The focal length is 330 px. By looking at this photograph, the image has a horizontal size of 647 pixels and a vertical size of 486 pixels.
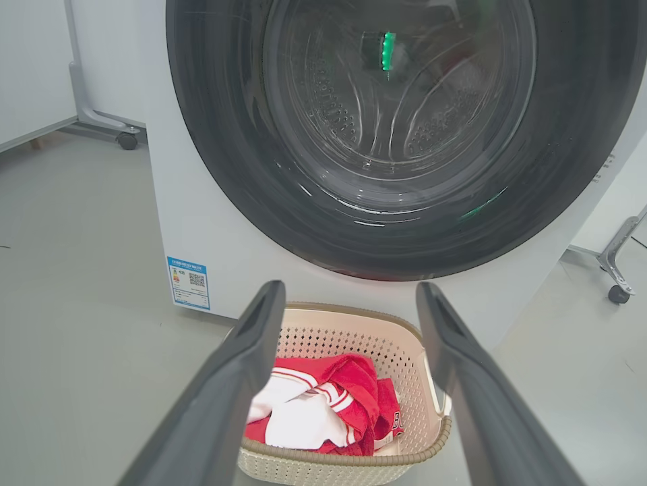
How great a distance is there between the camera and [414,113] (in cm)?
39.3

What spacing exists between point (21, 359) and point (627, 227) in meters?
1.40

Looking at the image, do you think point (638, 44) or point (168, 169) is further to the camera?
point (168, 169)

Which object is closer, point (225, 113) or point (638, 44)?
point (638, 44)

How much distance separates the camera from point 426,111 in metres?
0.39

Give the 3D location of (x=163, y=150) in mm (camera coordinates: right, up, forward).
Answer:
(-208, 121, 454)

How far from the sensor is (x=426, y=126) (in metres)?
0.40

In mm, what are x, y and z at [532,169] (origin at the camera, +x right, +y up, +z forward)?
(231, 83, 342)

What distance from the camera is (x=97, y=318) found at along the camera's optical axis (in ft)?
1.66

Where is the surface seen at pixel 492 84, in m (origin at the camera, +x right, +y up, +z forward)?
(0.185, 0.174, 0.345)

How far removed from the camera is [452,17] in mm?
329

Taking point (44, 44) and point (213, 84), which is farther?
point (44, 44)

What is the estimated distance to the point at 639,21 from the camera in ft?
0.83

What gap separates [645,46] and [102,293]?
742 mm

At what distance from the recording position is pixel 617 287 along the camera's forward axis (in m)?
0.91

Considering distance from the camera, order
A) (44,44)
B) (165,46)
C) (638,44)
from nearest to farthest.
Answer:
(638,44)
(165,46)
(44,44)

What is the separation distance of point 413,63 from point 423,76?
0.02 meters

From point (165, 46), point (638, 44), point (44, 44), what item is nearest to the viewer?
point (638, 44)

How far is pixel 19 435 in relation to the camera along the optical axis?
0.36 meters

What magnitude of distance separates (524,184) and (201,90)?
374mm

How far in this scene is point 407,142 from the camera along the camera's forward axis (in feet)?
1.35

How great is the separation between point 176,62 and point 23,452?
0.45 m

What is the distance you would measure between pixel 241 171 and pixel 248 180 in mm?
13
